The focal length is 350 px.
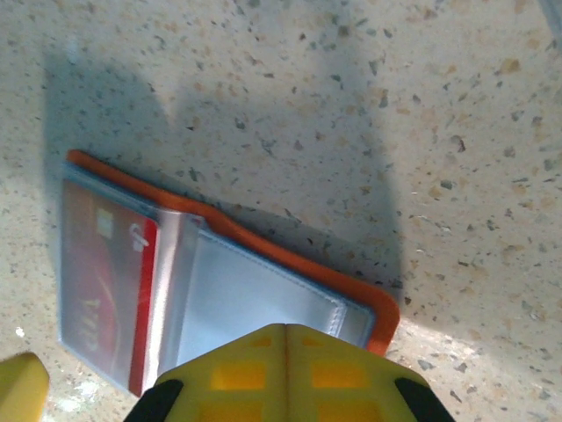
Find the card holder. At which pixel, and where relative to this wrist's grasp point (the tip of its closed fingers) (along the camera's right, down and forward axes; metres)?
(263, 294), offset (-0.007, -0.009, 0.017)

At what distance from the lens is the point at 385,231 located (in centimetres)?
9.9

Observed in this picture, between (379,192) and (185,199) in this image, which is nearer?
(379,192)

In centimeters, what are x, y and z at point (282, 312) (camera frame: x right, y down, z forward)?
(0.0, 3.0, 10.7)

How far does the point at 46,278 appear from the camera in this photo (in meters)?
0.181

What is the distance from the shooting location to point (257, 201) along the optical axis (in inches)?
4.50

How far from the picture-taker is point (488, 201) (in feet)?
0.280

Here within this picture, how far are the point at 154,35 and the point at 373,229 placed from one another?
9.7 cm

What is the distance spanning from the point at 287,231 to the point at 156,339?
0.072 m

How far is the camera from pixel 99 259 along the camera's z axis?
0.138m

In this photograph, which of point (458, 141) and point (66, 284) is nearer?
point (458, 141)

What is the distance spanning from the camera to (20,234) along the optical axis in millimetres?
182

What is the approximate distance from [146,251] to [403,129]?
0.314ft

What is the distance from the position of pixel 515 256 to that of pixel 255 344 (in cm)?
6.8

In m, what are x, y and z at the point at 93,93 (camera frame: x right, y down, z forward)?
(-0.075, -0.048, 0.135)

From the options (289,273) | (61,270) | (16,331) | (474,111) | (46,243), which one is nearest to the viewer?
(474,111)

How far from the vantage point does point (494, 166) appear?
83 millimetres

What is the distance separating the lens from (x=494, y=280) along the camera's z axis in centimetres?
8.9
